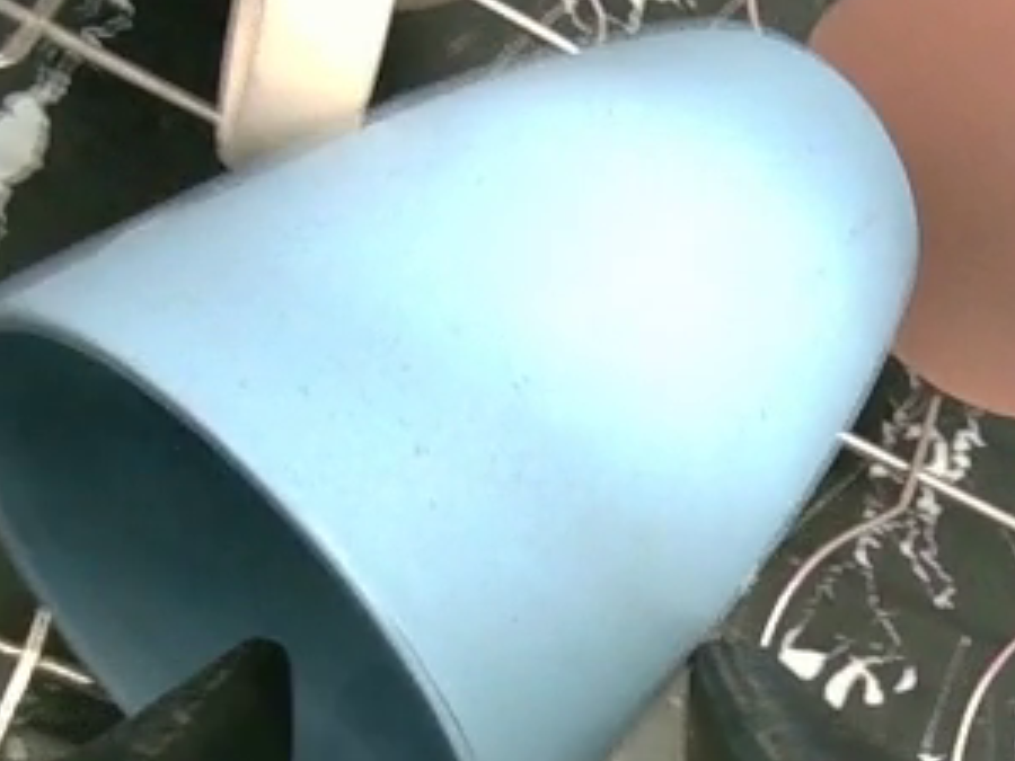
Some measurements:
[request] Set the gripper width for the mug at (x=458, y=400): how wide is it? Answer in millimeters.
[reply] Approximately 65 mm.
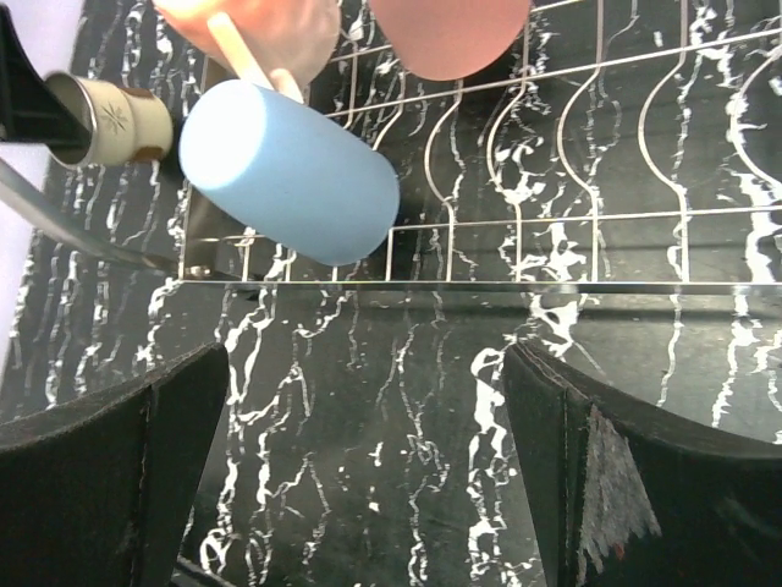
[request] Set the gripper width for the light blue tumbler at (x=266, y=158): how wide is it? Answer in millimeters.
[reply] Approximately 64 mm.
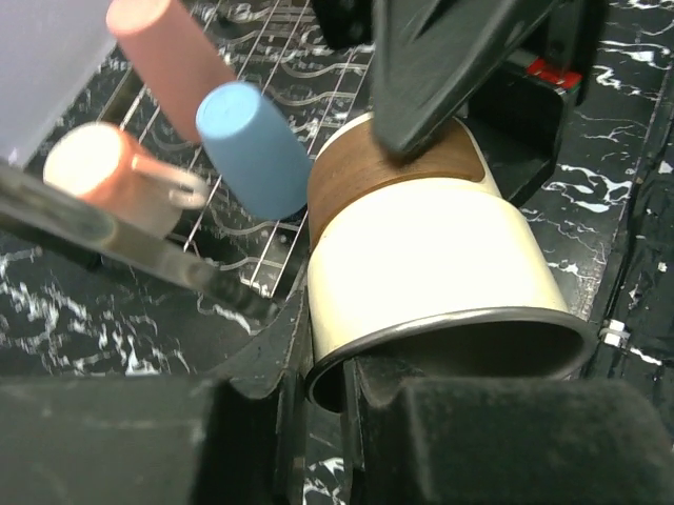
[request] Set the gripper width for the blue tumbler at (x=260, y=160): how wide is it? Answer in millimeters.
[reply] Approximately 65 mm.
